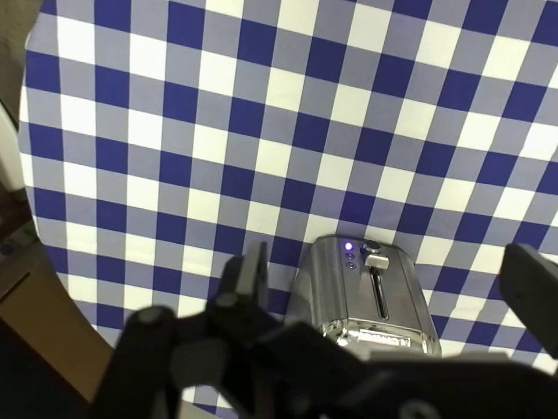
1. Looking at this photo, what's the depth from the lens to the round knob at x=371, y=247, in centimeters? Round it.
~52 centimeters
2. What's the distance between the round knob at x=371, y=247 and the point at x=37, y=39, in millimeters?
~449 millimeters
